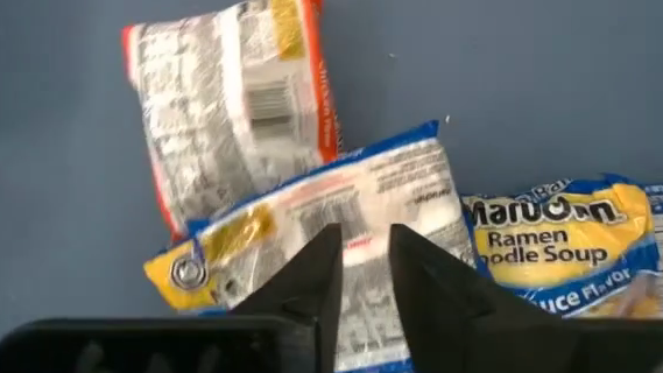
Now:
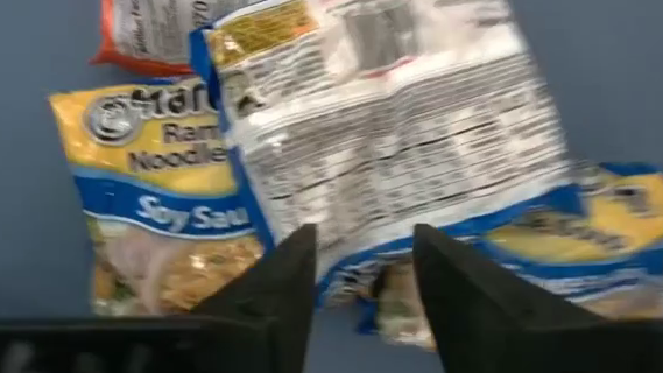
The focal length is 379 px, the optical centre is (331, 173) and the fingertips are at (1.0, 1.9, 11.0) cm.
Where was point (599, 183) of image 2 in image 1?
[569, 207]
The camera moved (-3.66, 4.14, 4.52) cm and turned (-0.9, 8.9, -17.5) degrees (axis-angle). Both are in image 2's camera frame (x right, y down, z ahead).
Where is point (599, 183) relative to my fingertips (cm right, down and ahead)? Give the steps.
Same point in image 1: (569, 207)
Lens distortion: small
Without the rotation = (569, 207) rotated by (0.9, -8.9, 17.5) degrees = (476, 255)
Shift in x = 476 - 599 = -123 px
Pixels from centre = 476 - 331 = 145 px
Depth = (focal length * move right - pixels from centre * move ahead) / shift = (379 * (-3.66) - 145 * 4.52) / (-123) = (-1387.14 - 655.4) / (-123) = -2042.54 / (-123) = 16.6 cm
Right of the camera ~ 11.9 cm
Down from the camera ~ 0.4 cm
Offset = (right, down, depth) - fingertips = (11.9, 0.4, 16.6) - (1.0, 1.9, 11.0) = (10.9, -1.5, 5.6) cm
Between the fingers? no
